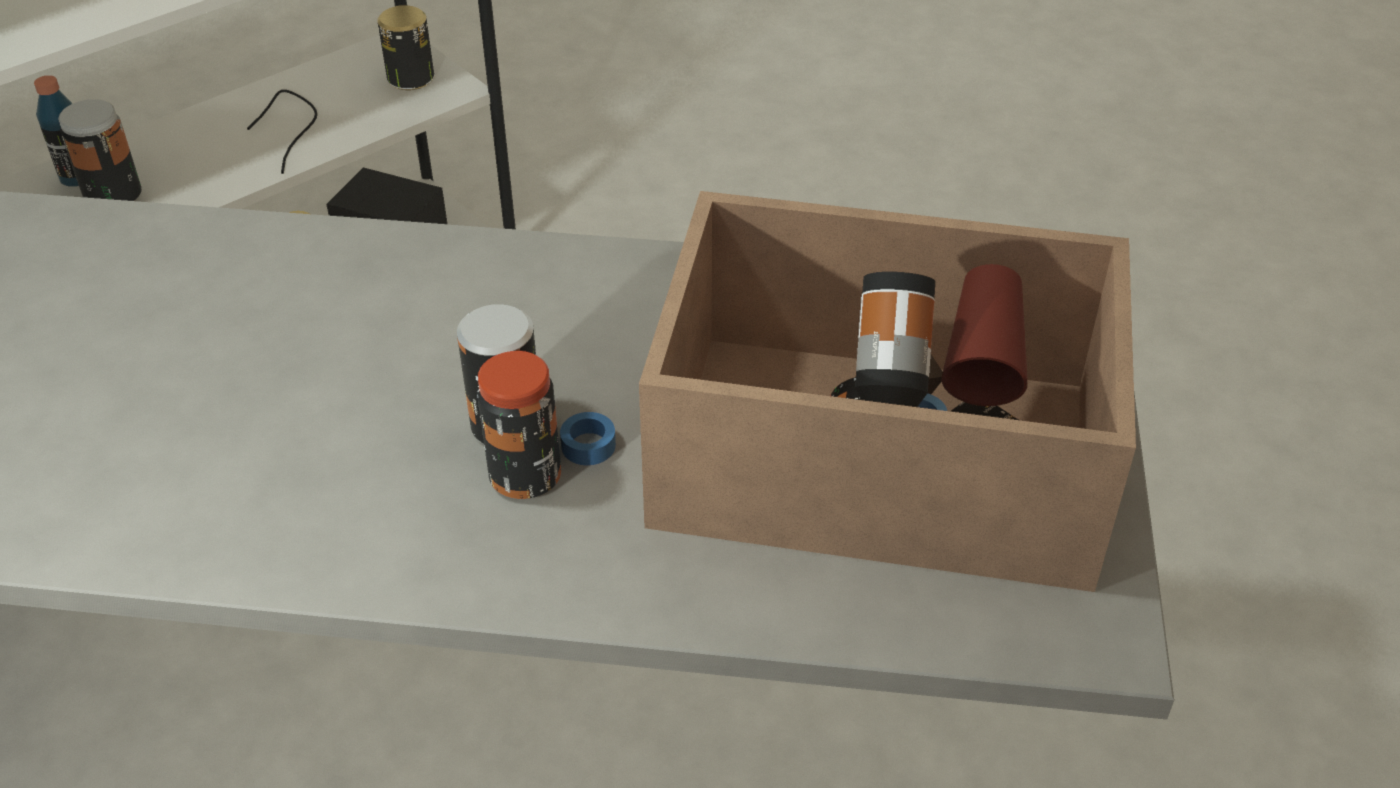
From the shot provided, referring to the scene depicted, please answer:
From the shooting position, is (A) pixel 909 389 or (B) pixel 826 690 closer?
(A) pixel 909 389

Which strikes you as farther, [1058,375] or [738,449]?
[1058,375]

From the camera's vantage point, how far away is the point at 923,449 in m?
1.16

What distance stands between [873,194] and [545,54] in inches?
30.85

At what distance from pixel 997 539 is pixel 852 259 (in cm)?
29.8

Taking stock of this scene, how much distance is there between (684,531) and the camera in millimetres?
1281

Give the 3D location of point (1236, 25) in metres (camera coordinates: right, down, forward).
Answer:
(1.111, -0.763, 3.106)

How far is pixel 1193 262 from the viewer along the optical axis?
99.85 inches

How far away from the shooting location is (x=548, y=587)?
4.072ft

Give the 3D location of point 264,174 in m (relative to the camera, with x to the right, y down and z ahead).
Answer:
(-0.631, -0.318, 2.171)

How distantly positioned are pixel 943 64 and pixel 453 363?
1827mm

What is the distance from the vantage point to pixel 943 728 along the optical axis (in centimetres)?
186.4

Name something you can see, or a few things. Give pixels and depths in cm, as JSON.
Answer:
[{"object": "bottle", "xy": [895, 338], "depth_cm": 121.0}, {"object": "cup", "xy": [988, 338], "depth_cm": 124.2}]

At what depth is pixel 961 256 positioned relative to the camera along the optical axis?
133.6cm

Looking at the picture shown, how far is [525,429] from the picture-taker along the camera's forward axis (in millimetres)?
1248

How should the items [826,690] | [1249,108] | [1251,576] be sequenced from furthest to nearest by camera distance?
[1249,108]
[1251,576]
[826,690]

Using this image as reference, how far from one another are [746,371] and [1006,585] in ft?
1.09

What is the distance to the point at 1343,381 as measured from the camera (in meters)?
2.32
